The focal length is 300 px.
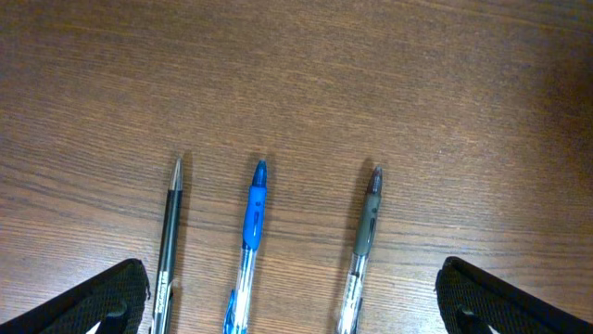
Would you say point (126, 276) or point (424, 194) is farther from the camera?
point (424, 194)

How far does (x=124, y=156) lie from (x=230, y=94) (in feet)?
0.266

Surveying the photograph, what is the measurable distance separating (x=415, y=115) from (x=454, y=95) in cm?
2.9

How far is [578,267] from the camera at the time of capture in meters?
0.203

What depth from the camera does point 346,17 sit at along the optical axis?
19.1 cm

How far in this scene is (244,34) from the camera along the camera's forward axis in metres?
0.192

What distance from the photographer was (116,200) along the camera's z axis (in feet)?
0.655

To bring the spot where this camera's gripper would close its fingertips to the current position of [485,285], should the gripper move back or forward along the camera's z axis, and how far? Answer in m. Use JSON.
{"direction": "back", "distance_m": 0.022}

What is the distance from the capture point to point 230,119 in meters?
0.196

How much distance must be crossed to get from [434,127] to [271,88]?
109mm

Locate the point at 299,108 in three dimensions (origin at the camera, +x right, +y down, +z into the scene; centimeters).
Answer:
(0.2, -3.9, 19.6)

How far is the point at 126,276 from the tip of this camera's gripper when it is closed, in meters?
0.049

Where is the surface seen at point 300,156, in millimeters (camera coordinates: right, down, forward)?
(2, -7, 198)

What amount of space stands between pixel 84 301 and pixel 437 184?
0.194m

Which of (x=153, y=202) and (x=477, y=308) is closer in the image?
(x=477, y=308)

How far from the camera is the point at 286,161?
198 mm

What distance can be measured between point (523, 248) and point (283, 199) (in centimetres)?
16.7

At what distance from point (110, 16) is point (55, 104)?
68 mm

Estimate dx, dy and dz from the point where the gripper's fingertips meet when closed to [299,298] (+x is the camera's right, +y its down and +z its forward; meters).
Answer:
(0.003, 0.055, 0.109)

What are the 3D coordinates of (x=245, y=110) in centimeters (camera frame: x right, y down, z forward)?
(-3.4, -3.7, 19.6)

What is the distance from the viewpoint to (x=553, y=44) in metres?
0.192

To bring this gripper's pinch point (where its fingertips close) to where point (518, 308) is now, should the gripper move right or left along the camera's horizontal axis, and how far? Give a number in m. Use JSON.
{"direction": "right", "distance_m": 0.048}

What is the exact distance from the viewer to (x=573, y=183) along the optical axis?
0.652 ft

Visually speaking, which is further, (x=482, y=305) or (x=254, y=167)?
(x=254, y=167)

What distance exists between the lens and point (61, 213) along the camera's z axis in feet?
0.656
